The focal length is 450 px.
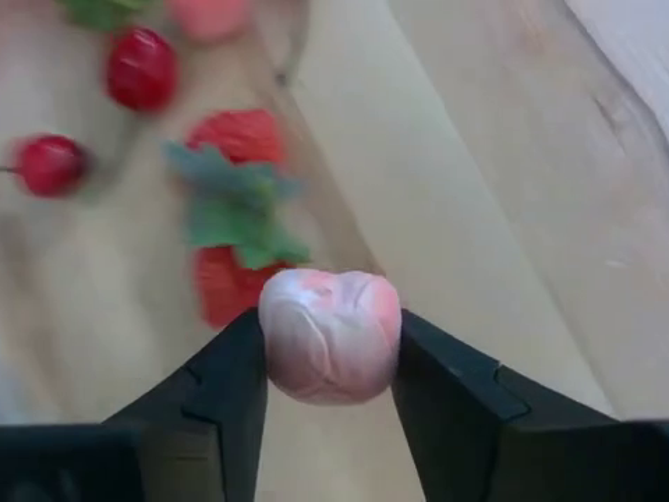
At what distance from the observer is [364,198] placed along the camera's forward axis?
0.155m

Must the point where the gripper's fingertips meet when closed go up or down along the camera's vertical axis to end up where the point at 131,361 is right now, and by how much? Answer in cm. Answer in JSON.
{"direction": "down", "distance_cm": 1.9}

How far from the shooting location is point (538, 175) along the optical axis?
0.156 metres

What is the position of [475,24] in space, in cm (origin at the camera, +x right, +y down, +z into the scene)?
(4.9, -7.8, 16.1)

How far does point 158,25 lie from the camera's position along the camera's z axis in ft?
0.510

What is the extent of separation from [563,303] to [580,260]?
15 mm

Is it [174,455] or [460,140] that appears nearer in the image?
[174,455]

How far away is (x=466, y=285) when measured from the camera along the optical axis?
153mm

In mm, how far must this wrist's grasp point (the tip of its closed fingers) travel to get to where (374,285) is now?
19

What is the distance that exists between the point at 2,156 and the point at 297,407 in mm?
140

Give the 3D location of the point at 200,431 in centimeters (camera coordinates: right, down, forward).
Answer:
(-1.5, 2.1, 5.0)

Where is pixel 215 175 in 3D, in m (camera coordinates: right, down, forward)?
(-0.034, -0.022, 0.127)

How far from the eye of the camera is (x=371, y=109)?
15.8 cm

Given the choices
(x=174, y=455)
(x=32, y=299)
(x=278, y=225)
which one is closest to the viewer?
(x=174, y=455)

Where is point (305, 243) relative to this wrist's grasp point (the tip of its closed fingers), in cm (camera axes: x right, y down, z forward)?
(-1.1, -2.1, 4.4)

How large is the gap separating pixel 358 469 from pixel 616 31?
0.554 ft

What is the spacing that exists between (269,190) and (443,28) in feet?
0.287

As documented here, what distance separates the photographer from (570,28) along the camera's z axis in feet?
0.527

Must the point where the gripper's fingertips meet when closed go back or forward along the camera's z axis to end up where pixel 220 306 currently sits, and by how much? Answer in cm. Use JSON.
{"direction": "forward", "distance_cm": 2.1}

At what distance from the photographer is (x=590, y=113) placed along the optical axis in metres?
0.158

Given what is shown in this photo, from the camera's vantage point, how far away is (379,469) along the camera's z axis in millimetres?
147

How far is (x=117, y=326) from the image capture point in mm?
151

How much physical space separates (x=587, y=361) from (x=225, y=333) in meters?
0.121

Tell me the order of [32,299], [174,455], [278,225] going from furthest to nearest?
[32,299], [278,225], [174,455]

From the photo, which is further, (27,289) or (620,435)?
(27,289)

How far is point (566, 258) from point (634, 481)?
12.2 cm
